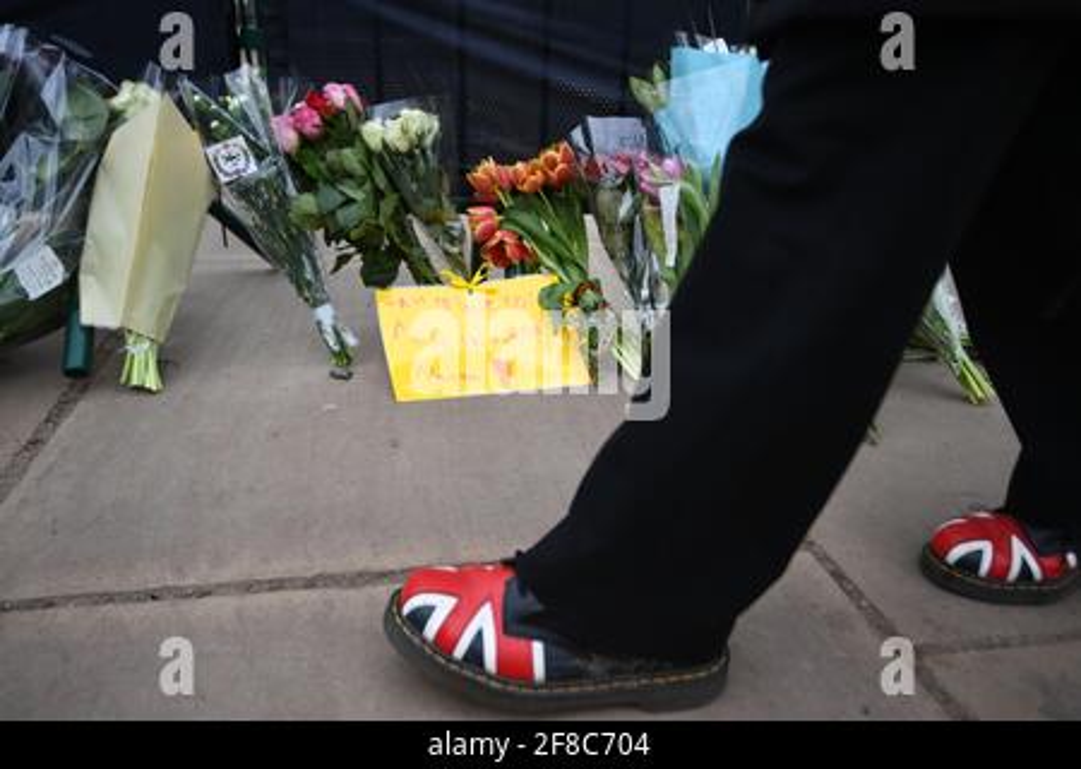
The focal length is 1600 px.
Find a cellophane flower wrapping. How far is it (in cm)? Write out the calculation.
Pixel: (145, 227)
Edges: (130, 385), (157, 68)
Size in pixels = √((157 - 130)² + (385 - 68)²) = 318 px
Actual size ≈ 41.4 cm
Distance from the camera = focal length × actual size / size in pixels = 1600 × 41.4 / 318 = 208.3 cm
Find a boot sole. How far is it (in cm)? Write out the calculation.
Pixel: (556, 695)
Edges: (395, 650), (714, 700)
Size in pixels = √((714 - 395)² + (700 - 650)²) = 323 px
Actual size ≈ 28.2 cm
Distance from the camera = focal length × actual size / size in pixels = 1600 × 28.2 / 323 = 139.7 cm
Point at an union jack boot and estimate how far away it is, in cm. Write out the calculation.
Pixel: (522, 652)
Edges: (387, 609), (712, 700)
Size in pixels = √((712 - 387)² + (700 - 609)²) = 337 px
Actual size ≈ 29.4 cm
Distance from the camera = focal length × actual size / size in pixels = 1600 × 29.4 / 337 = 139.6 cm
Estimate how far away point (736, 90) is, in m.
1.97
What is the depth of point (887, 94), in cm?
116.3
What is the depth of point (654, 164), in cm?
202.9
